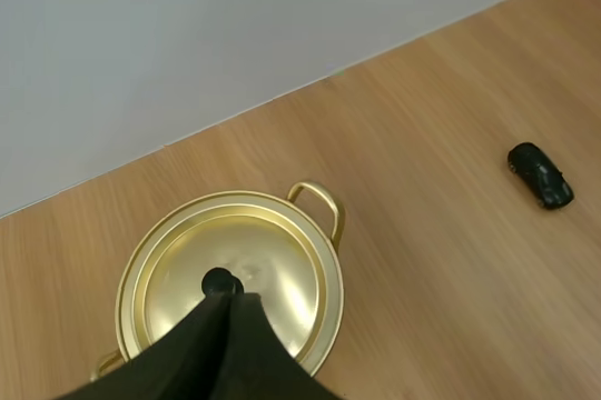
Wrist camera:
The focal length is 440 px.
Edge to edge, the small black toy car near column 540, row 173 spans 1.1in.
The longest side of the small black toy car near column 540, row 173 is approximately 2.7in.
The camera is separated from the small black toy car near column 540, row 173 by 15.0in.
